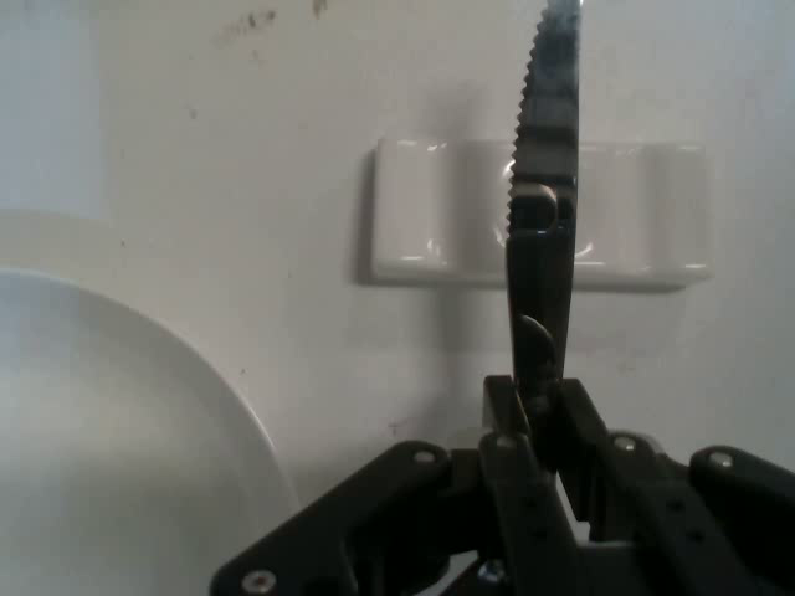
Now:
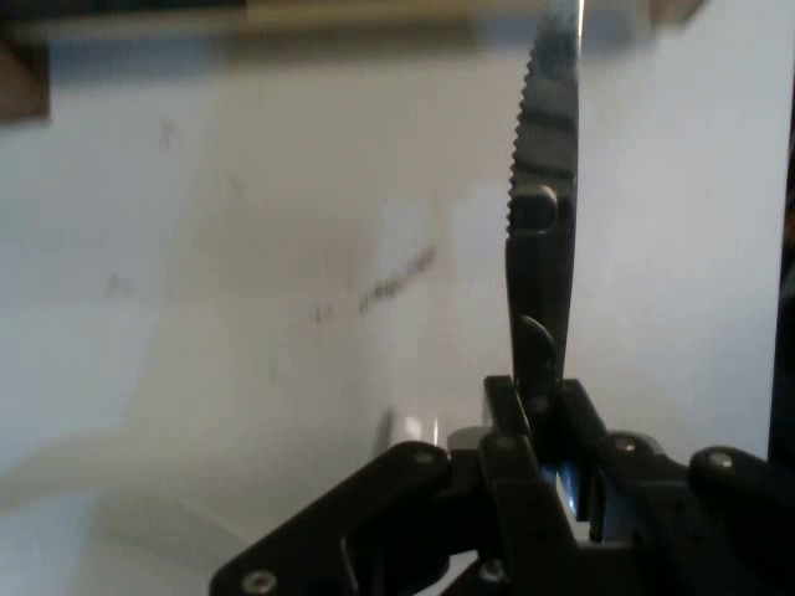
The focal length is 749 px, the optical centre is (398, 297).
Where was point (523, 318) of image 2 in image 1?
moved
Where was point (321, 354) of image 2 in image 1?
[257, 70]
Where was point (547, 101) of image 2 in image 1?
moved
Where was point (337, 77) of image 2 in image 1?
out of view
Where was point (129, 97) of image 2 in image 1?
out of view
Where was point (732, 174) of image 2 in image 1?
out of view
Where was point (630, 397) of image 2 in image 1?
[715, 94]
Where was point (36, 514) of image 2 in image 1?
out of view
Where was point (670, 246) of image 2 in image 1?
out of view
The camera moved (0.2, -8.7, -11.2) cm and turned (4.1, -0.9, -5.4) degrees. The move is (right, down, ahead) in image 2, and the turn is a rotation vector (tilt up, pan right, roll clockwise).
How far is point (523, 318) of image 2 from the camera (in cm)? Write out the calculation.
In image 1: it moved, so can't triangulate
Depth ≈ 16.7 cm
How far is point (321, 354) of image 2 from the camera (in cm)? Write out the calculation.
In image 1: (257, 70)
Lens distortion: small
Without the rotation = (257, 70) rotated by (-4.1, 0.9, 5.4) degrees = (291, 116)
Disparity in y = 116 − 354 = -238 px
Pixels from centre = 116 − 297 = -181 px
Depth = (focal length × move down − pixels from centre × move ahead) ÷ disparity = (749 × (-8.7) − (-181) × (-11.2)) ÷ (-238) = (-6516.3 − 2027.2) ÷ (-238) = -8543.5 ÷ (-238) = 35.9 cm
